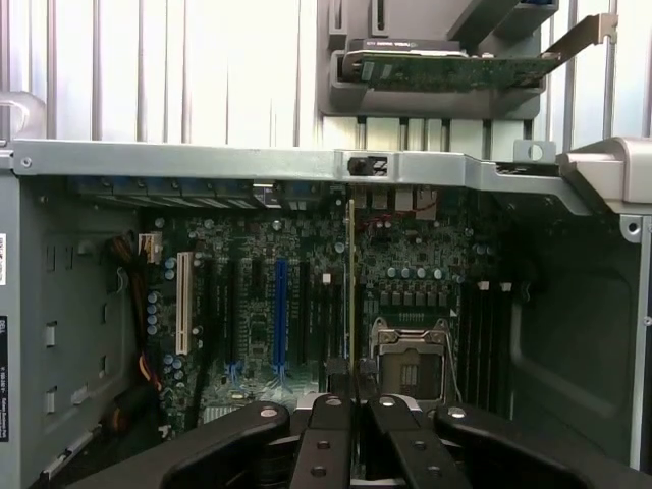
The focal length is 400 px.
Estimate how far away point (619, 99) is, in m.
0.383
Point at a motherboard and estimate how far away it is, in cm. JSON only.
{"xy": [263, 294], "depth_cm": 35.0}
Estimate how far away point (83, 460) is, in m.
0.241
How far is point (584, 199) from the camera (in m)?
0.222
